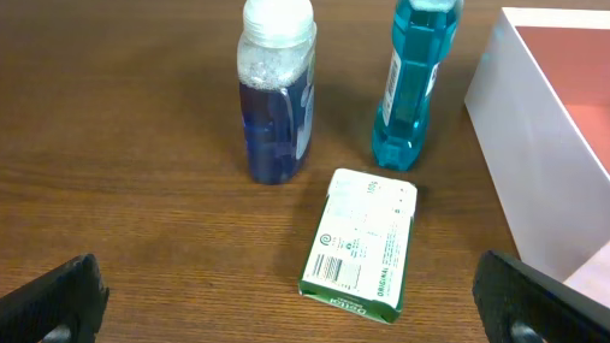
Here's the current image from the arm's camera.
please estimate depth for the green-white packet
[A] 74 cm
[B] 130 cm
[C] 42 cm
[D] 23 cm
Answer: [D]
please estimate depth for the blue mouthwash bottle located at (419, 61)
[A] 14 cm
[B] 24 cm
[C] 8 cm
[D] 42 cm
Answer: [B]
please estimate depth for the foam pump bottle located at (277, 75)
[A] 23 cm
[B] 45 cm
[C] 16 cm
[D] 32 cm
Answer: [A]
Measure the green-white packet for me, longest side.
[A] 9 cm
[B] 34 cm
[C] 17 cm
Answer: [A]
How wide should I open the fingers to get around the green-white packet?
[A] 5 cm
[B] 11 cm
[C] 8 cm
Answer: [A]
